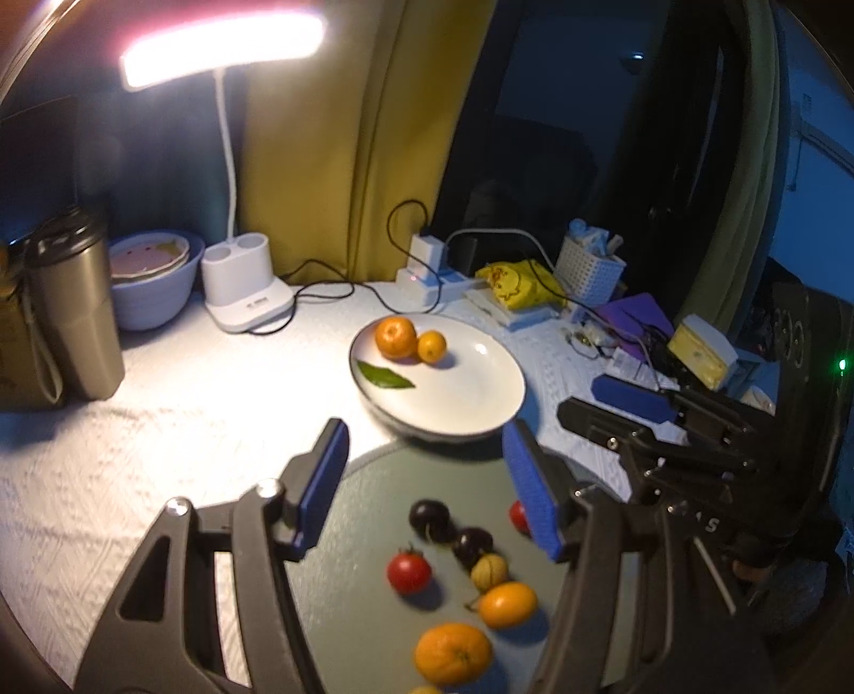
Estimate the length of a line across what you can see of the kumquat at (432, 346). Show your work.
Physical span ≈ 3.6 cm
Edges: (432, 330), (432, 365)
Span in pixels = 365 - 330 = 35 px
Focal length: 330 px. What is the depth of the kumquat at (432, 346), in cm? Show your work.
Distance from the camera = focal length · physical span / span in pixels = 330 · 3.6 / 35 = 33.9 cm
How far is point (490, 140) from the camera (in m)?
0.473
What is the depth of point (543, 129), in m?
0.502
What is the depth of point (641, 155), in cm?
69.0
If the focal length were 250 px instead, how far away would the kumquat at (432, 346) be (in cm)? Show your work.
Distance from the camera = focal length · physical span / span in pixels = 250 · 3.6 / 35 = 25.7 cm
